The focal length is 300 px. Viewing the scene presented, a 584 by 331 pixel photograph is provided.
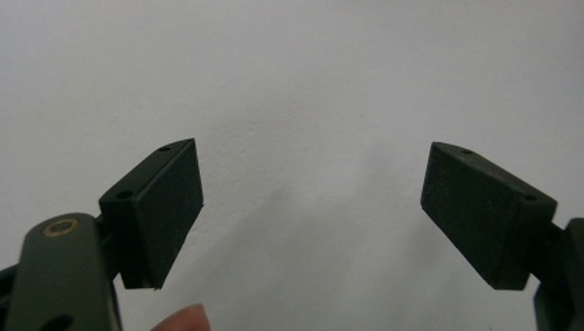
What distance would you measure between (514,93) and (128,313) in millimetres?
208

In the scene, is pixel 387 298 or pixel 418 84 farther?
pixel 418 84

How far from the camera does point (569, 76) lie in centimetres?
15.5

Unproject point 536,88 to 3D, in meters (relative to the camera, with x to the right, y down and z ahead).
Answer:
(0.126, -0.040, 0.153)

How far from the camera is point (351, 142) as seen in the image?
14.6 cm

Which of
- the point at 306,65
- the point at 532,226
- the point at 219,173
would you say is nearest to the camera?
the point at 532,226

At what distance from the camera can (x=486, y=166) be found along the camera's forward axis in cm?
7.8

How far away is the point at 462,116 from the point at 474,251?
92 mm

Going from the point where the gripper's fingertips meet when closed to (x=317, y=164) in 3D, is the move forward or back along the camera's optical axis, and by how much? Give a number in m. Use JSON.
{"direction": "forward", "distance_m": 0.034}

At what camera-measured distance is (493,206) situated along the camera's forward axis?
72mm

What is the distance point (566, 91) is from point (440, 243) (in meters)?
0.109

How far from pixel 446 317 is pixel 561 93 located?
0.422ft

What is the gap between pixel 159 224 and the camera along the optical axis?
7.9 cm

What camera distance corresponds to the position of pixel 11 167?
6.07 inches

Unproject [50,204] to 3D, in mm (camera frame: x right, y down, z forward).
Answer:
(-117, 19, 143)

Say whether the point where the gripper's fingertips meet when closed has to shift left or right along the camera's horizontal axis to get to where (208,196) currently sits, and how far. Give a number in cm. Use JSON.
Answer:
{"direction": "left", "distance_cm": 4.4}

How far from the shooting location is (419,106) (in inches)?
6.01

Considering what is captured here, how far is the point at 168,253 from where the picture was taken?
0.275 feet

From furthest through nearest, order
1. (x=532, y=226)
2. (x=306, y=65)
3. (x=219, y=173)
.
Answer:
(x=306, y=65)
(x=219, y=173)
(x=532, y=226)

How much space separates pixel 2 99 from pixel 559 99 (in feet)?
1.006

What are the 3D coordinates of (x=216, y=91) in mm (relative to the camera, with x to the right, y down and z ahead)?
(-42, -41, 166)

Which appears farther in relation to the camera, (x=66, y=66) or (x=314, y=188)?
(x=66, y=66)

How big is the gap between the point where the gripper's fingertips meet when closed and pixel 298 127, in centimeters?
4.7

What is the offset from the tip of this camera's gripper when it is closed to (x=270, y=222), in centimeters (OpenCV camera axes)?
(-1.4, 3.0, 2.4)

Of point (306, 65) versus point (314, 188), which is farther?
point (306, 65)

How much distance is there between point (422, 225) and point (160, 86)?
0.156 m

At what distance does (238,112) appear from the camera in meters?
0.159
